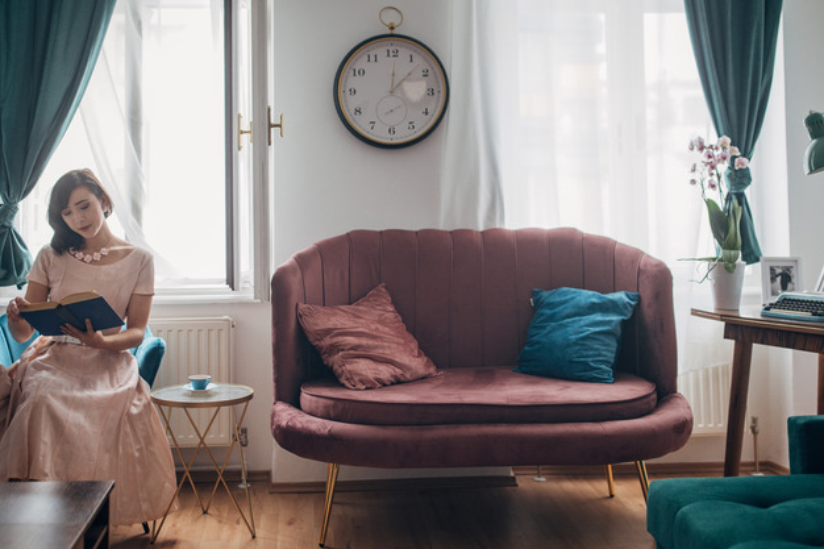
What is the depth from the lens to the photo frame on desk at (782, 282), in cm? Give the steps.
Edges: (763, 256), (763, 304)
True span across the view ≈ 19.2 cm
Span in pixels = 304 − 256 = 48 px
Focal length ≈ 740 px
Depth = focal length × true span / span in pixels = 740 × 19.2 / 48 = 296.0 cm
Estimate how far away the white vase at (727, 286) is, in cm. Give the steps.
Edges: (723, 263), (723, 311)
True span across the view ≈ 19.0 cm
Span in pixels = 311 − 263 = 48 px
Depth = focal length × true span / span in pixels = 740 × 19.0 / 48 = 292.9 cm
